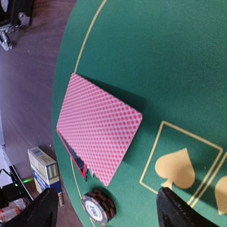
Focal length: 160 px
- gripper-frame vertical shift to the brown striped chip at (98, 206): 2.1 in down
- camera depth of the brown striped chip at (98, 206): 5.5 in
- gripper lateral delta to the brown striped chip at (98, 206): 0.3 in left
